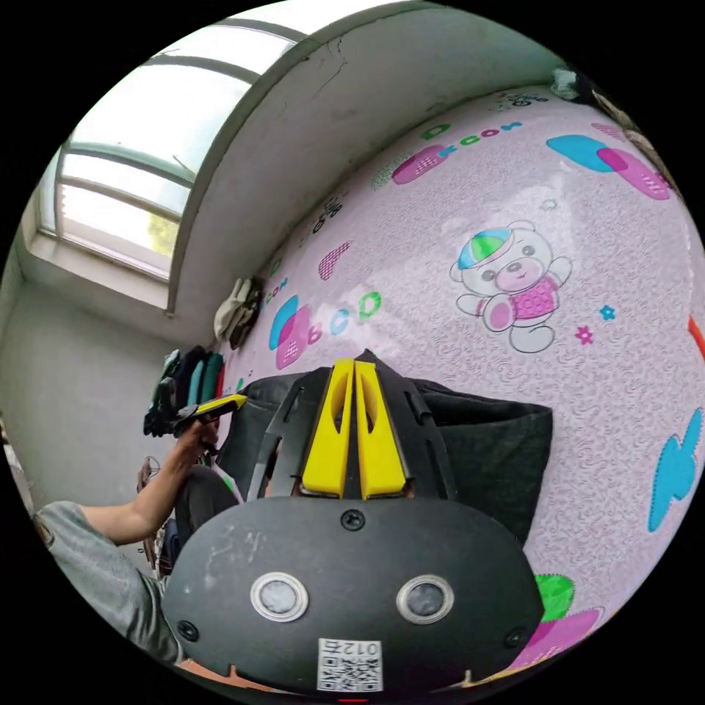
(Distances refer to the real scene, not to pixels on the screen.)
**How far from pixel [344, 319] is pixel [389, 300]?**
8.2 cm

**Camera distance of pixel [453, 304]?**
18.9 cm

**Estimate how far from the lens pixel [258, 334] is.**
61.4 cm

**Pixel [269, 197] is how far from the camera?**
58.7 cm

**Is pixel [344, 319] nearer than 22 cm to the camera or not? Yes or no?**
no

**What's the z-distance of pixel [340, 222] from the camera?**
44.2 cm

**Given 9 cm, is pixel [500, 206] nearer the camera than that? Yes or no?**
no

**How much distance lies between pixel [258, 334] and pixel [269, 197], point to point?**
52.5 cm

